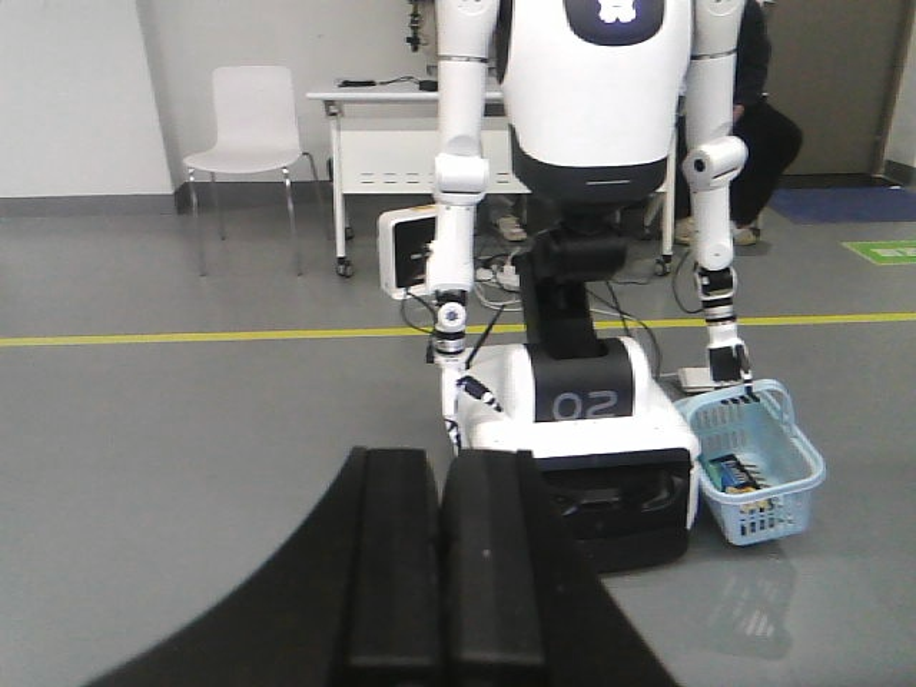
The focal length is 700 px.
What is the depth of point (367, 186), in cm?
285.2
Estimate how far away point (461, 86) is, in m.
1.179
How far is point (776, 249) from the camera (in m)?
3.261
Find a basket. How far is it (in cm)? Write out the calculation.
Position in the image: (754, 428)
Endpoints: (735, 386), (781, 537)
Apparent size = √((781 - 735)² + (537 - 386)²) = 158 px
Physical size ≈ 31.9 cm
Depth = focal length × physical size / apparent size = 700 × 31.9 / 158 = 141.3 cm
